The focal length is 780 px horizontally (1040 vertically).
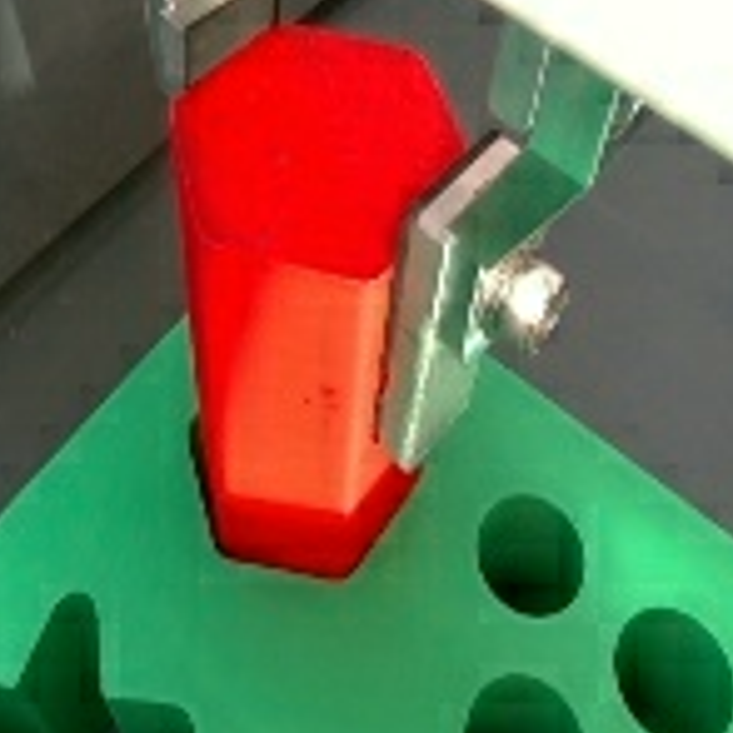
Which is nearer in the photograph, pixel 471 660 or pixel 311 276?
pixel 311 276

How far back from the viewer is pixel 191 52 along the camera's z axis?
0.133 m

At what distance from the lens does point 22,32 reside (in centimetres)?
27.6

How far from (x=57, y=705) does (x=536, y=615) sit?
0.113 metres

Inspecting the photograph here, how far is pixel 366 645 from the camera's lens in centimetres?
15.4

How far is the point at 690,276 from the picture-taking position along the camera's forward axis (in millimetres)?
280

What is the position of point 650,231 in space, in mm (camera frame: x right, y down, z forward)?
(98, -34, 291)

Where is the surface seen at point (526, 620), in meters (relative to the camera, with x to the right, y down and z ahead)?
(0.032, 0.038, 0.158)

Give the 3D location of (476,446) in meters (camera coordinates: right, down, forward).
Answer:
(0.024, 0.014, 0.180)

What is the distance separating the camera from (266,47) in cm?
14.2

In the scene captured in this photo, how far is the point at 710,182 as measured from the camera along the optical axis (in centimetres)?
30.4

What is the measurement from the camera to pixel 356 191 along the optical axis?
0.415 ft

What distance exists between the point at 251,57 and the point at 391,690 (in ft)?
0.301

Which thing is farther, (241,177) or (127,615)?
(127,615)

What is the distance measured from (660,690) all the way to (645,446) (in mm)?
82

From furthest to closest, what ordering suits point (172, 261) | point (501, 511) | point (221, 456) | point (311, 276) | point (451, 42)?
1. point (451, 42)
2. point (172, 261)
3. point (501, 511)
4. point (221, 456)
5. point (311, 276)

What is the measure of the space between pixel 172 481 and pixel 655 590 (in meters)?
0.103

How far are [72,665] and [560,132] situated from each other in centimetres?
12.9

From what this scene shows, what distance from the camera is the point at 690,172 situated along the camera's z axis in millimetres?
307

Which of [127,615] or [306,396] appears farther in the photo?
[127,615]

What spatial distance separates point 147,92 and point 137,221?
4.0 cm

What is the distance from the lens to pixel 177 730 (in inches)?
5.93

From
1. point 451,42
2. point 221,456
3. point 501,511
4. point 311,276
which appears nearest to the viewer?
point 311,276
